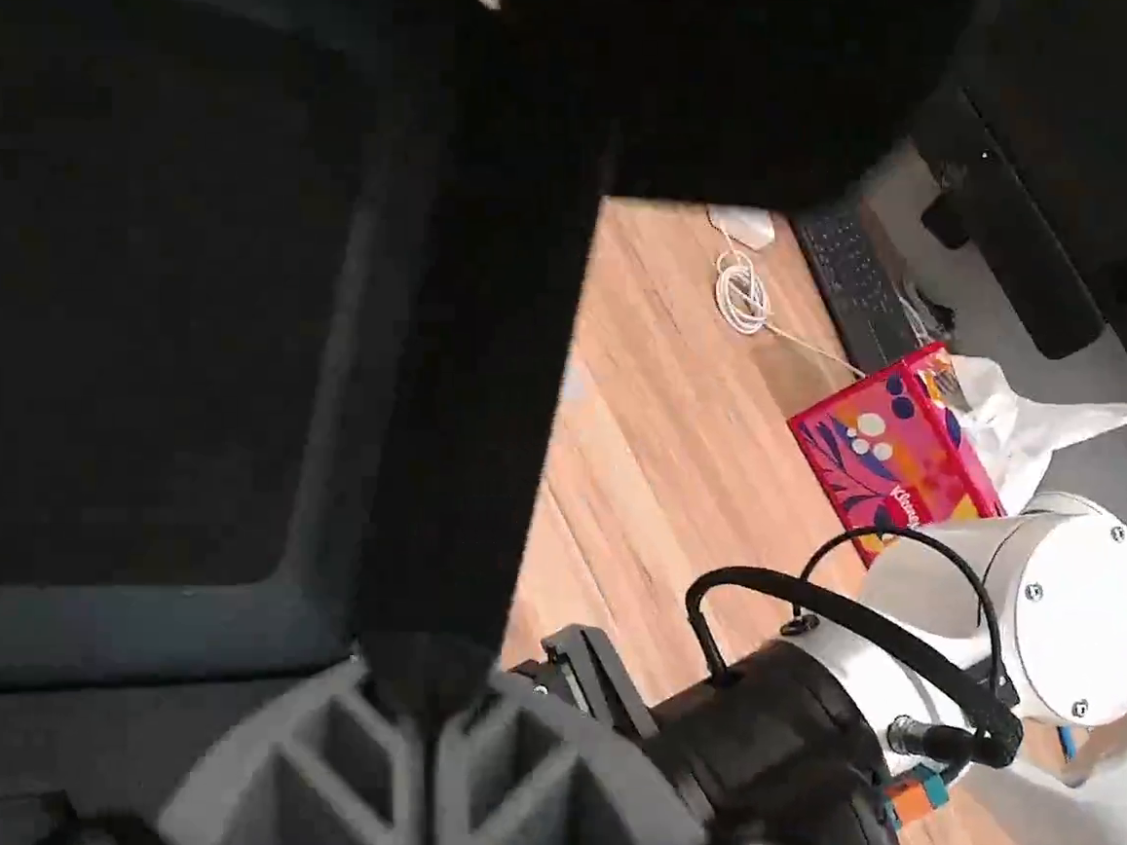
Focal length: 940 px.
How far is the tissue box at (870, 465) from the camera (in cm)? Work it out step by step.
Actual size ≈ 12.3 cm
Edge pixels: (820, 484), (961, 431)
Size in pixels = √((961 − 820)² + (484 − 431)²) = 151 px
Distance = focal length × actual size / size in pixels = 940 × 12.3 / 151 = 76.6 cm
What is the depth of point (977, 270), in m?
1.138
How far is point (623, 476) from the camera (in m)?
0.671
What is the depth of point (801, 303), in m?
0.965
